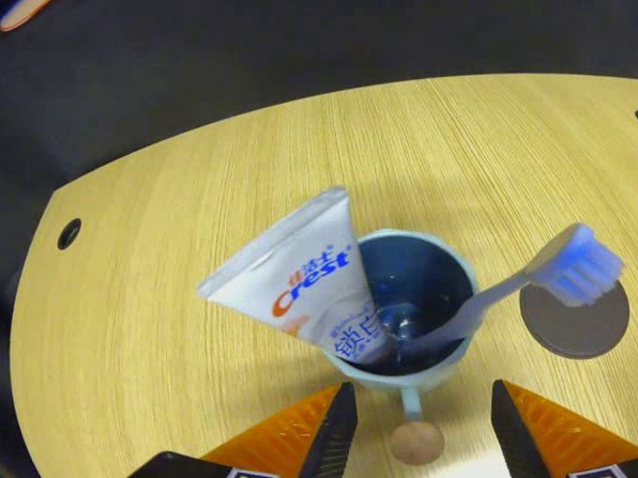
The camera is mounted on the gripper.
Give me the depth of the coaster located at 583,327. Measured from the camera, the coaster located at 583,327 is 7.2 in away.
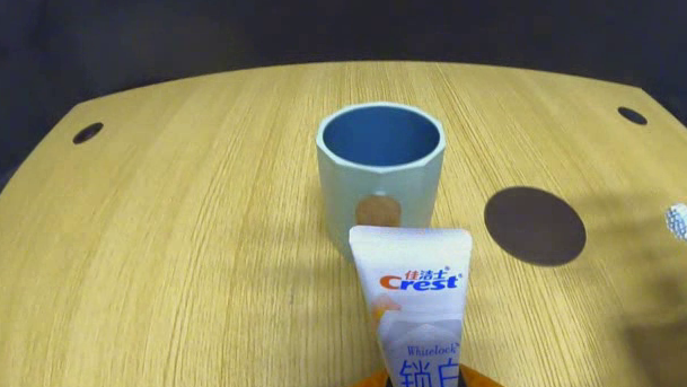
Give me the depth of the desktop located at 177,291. Measured from the camera, the desktop located at 177,291 is 10.6 in away.
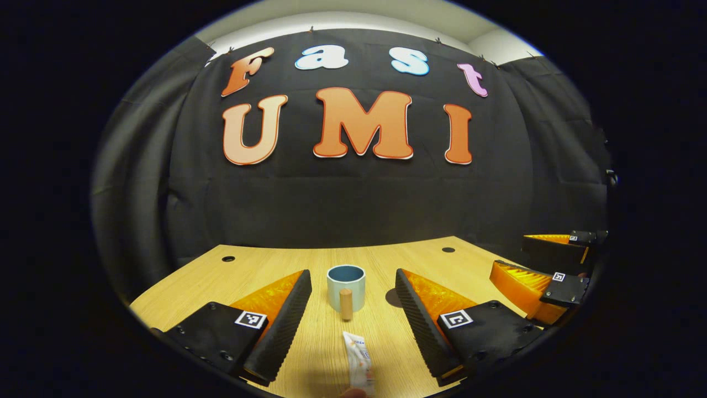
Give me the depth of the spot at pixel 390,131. Measured from the camera, the spot at pixel 390,131 is 27.8 in away.
